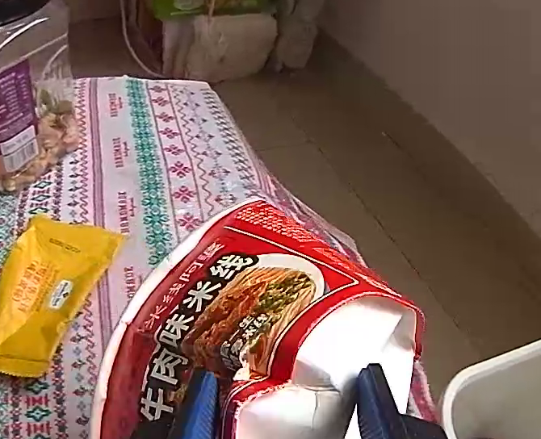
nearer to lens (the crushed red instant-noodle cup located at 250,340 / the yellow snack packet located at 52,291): The crushed red instant-noodle cup.
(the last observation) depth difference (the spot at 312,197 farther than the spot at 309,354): 70.0 centimeters.
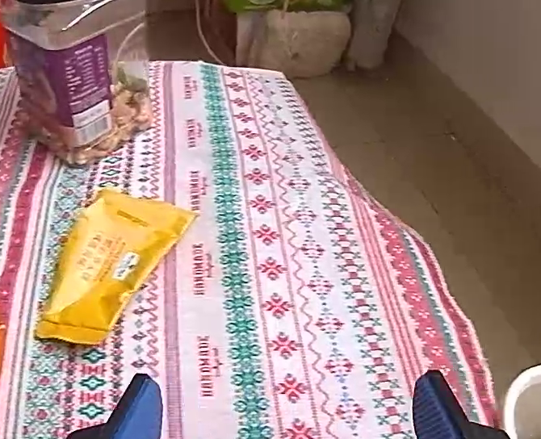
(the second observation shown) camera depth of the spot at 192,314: 30.9 centimeters.
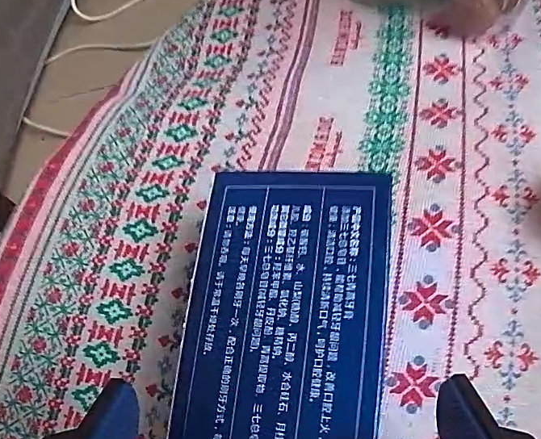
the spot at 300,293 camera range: 13.2 centimeters.
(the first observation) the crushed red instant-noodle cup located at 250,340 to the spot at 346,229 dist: 66.8 centimeters.
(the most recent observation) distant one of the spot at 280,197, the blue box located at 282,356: The spot at 280,197.
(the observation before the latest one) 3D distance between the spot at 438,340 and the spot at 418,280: 5.2 centimeters.
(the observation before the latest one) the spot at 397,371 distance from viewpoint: 29.0 centimeters.
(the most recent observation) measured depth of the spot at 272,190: 15.0 centimeters.
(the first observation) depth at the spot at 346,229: 77.3 centimeters.
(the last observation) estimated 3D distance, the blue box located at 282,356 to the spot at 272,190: 5.0 centimeters.
